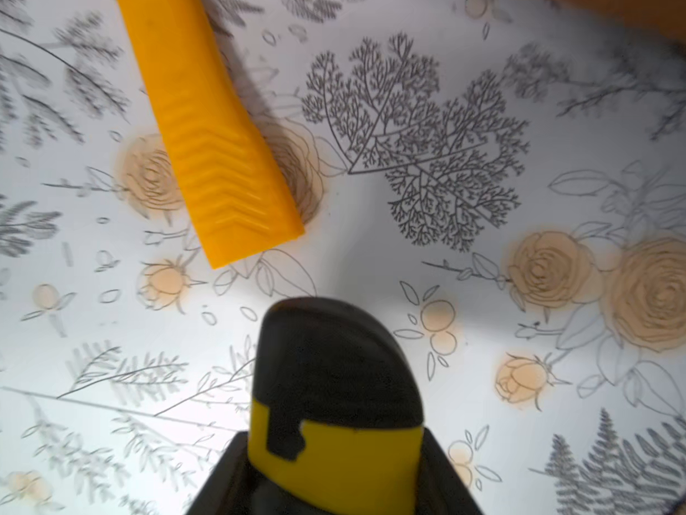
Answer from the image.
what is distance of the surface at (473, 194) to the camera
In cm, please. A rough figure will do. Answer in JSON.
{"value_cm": 13}
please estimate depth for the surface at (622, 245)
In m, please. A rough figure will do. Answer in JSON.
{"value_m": 0.13}
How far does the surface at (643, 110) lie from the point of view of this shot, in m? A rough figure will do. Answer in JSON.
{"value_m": 0.13}
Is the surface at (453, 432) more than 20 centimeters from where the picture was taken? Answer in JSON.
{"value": false}
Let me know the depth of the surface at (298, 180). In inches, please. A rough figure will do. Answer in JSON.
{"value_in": 5}
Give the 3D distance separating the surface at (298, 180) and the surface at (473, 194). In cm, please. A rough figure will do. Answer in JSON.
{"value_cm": 6}
